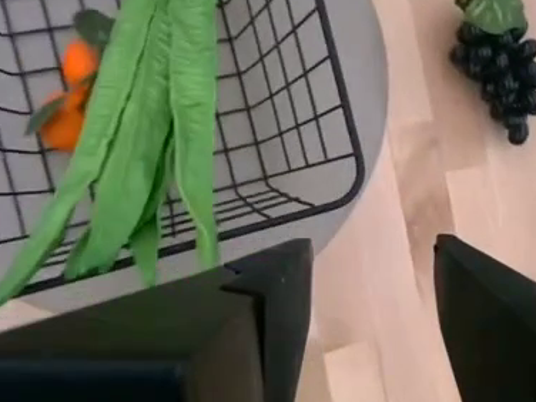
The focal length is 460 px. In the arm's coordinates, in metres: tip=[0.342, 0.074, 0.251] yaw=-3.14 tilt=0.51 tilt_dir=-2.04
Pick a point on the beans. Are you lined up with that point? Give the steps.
Beans: pixel (151, 100)
Where the gripper would land: (245, 238)
Error right in the picture ≈ -0.062 m
Error up in the picture ≈ 0.075 m
Picture right, in the arm's axes = (cos(yaw), sin(yaw)) = (cos(-3.14), sin(-3.14)) = (-1.000, -0.002)
Picture up, in the arm's axes = (-sin(yaw), cos(yaw)) = (0.002, -1.000)
Move = error right × picture right + error up × picture up = -0.062 × (-1.000, -0.002) + 0.075 × (0.002, -1.000) = (0.062, -0.075) m
New position = tip + move = (0.342, 0.074) + (0.062, -0.075) = (0.404, -0.001) m
Distance to move = √(0.062² + (-0.075)²) = 0.097 m
Lined up (within 0.02 m)? 0.097 ≥ 0.02, so no
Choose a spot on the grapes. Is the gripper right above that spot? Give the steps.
Grapes: pixel (502, 52)
Where the gripper would land: (245, 238)
Error right in the picture ≈ 0.207 m
Error up in the picture ≈ 0.156 m
Picture right, in the arm's axes = (cos(yaw), sin(yaw)) = (cos(-3.14), sin(-3.14)) = (-1.000, -0.002)
Picture up, in the arm's axes = (-sin(yaw), cos(yaw)) = (0.002, -1.000)
Move = error right × picture right + error up × picture up = 0.207 × (-1.000, -0.002) + 0.156 × (0.002, -1.000) = (-0.207, -0.156) m
New position = tip + move = (0.342, 0.074) + (-0.207, -0.156) = (0.135, -0.082) m
Distance to move = √((-0.207)² + (-0.156)²) = 0.259 m
Lined up (within 0.02 m)? 0.259 ≥ 0.02, so no
